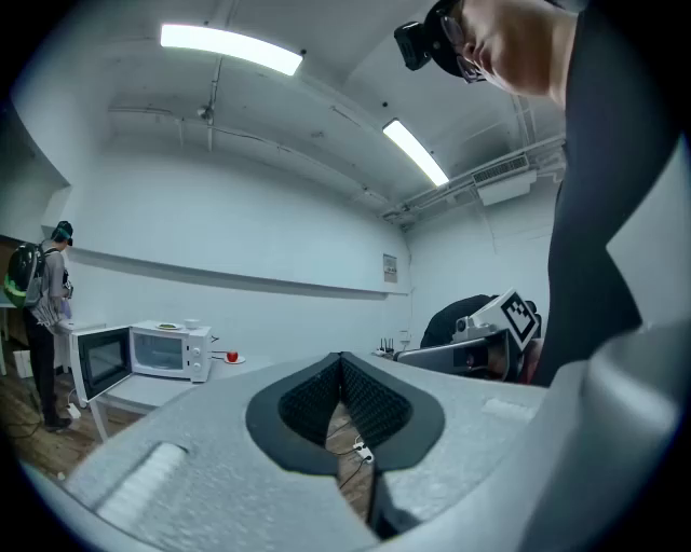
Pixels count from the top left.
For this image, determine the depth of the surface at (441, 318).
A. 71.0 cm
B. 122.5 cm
B. 122.5 cm
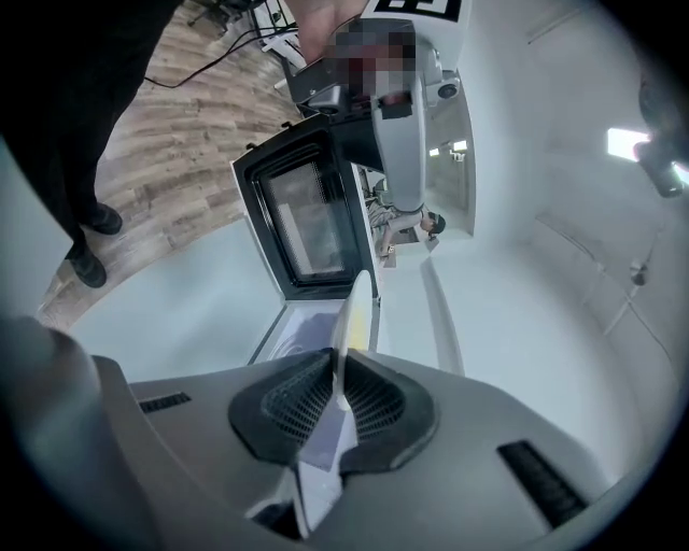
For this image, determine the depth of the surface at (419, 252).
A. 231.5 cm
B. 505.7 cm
A. 231.5 cm
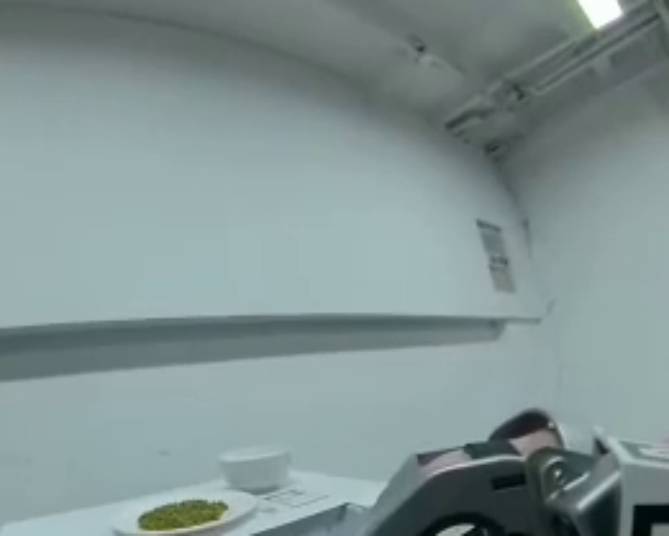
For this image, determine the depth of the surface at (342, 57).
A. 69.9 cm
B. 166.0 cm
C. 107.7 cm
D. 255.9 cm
D. 255.9 cm
